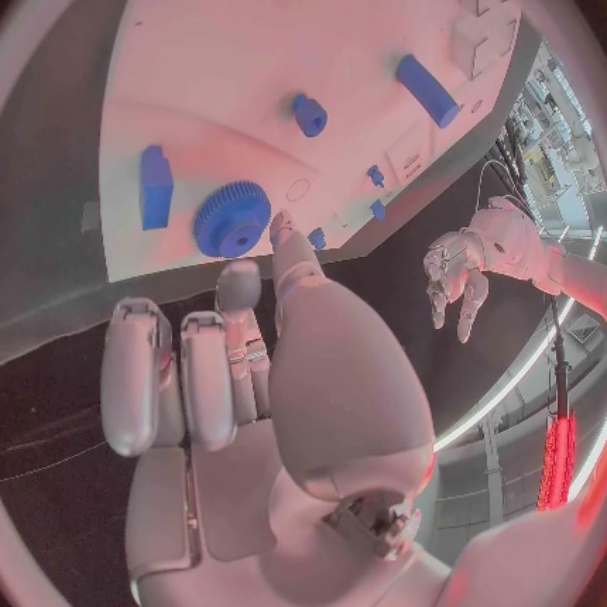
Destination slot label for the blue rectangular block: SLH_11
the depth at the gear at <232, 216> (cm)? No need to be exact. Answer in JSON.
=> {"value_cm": 11}
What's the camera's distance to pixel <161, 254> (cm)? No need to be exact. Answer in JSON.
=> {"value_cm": 12}
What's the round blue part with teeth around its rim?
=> A gear
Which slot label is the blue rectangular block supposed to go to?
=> The blue rectangular block should go to SLH_11.
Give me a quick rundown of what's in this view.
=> A robot hand is in the foreground, reaching toward a pale board with several blue parts on it. Another robot hand is visible off to the right. There's a dark surface around the board and bright strip lights in the background.
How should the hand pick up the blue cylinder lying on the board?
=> Grip it around the middle with the fingers across its long axis, and lift straight up.
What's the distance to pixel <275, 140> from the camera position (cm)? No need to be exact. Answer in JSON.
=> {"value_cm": 9}
